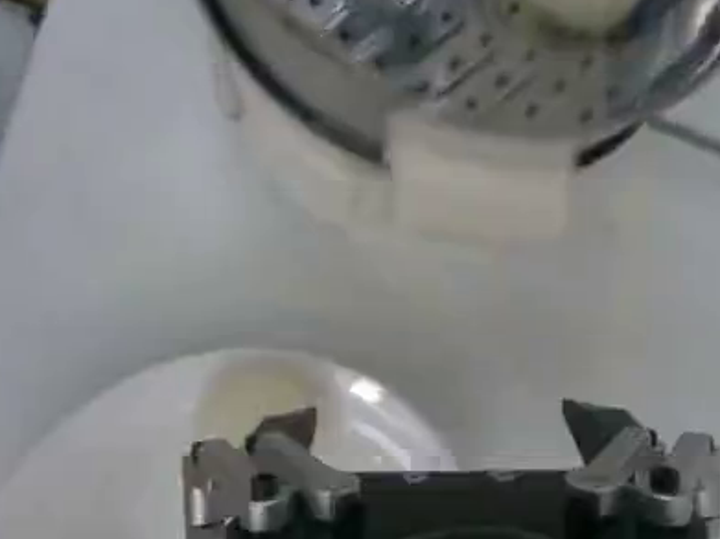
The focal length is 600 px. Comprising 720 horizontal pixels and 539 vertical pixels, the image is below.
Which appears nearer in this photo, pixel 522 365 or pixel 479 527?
pixel 479 527

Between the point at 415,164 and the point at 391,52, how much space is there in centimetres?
9.3

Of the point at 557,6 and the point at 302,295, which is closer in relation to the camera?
the point at 557,6

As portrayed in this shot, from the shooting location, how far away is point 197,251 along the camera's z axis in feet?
1.388

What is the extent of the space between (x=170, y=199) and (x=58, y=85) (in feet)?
0.362

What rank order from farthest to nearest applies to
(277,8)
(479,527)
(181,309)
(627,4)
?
(181,309) → (627,4) → (277,8) → (479,527)

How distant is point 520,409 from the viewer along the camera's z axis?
0.434 meters

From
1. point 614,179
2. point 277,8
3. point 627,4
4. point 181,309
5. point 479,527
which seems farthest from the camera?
point 614,179

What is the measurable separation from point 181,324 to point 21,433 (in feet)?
0.370

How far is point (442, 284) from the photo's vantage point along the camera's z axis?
1.459 ft

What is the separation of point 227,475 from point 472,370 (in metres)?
0.321

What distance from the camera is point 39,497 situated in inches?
14.15

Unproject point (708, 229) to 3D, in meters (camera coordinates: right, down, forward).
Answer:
(0.300, -0.035, 0.491)

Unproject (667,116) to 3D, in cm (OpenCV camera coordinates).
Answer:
(27.2, -13.5, 50.7)

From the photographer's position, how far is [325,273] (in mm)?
433

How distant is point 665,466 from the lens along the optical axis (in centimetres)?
12.8

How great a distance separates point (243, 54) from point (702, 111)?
0.429 metres

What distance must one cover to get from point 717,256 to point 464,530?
475 mm

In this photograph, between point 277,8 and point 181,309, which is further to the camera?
point 181,309

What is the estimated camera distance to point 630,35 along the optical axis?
33.2cm

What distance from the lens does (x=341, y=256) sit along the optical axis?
437mm

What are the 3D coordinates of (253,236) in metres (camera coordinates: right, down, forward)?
(-0.074, -0.023, 0.431)

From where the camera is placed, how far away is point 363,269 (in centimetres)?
43.8
